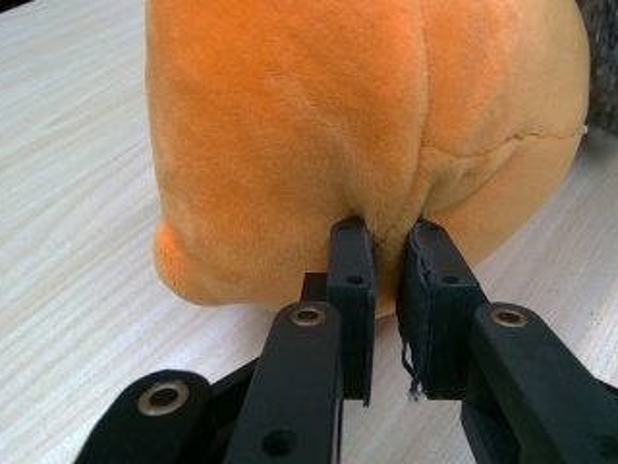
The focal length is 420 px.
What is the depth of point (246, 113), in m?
0.10
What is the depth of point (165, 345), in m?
0.15
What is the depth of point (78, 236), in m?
0.18
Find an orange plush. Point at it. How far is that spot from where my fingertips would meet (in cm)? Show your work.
Where the fingertips would meet: pixel (385, 260), depth: about 11.4 cm
Orange plush: pixel (387, 111), depth: about 9.9 cm
Forward = object depth - fingertip depth = 9.9 - 11.4 = -1.5 cm
Right of the fingertips: about -0.1 cm
Down from the fingertips: about -3.6 cm
Total distance = sqrt(forward^2 + right^2 + down^2) = sqrt((-1.5)^2 + (-0.1)^2 + (-3.6)^2) = 3.9 cm
